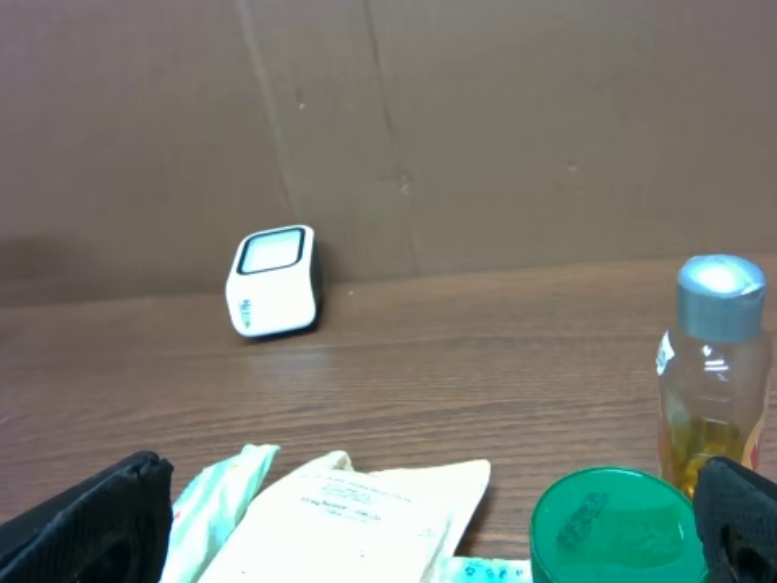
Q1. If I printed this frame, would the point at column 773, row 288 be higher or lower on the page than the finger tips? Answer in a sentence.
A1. The point at column 773, row 288 is higher in the frame.

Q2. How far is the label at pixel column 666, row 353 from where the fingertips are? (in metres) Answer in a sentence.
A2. From the end effector fingertips to the label at pixel column 666, row 353 it is 0.158 metres.

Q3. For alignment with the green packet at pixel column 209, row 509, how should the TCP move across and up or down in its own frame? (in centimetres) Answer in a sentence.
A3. To center the green packet at pixel column 209, row 509 on the tool axis, the gripper moves 13.6 centimetres left and 16.8 centimetres down.

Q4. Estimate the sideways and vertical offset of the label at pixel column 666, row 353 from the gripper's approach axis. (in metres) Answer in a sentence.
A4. In the end effector's frame, pointing the fingers straight at the label at pixel column 666, row 353 calls for a shift of 0.093 metres right and 0.046 metres down.

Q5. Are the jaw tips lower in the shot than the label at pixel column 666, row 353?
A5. Yes.

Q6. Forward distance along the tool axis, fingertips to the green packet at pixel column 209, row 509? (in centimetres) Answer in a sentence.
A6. The approach-axis offset between the TCP and the green packet at pixel column 209, row 509 is 14.7 centimetres.

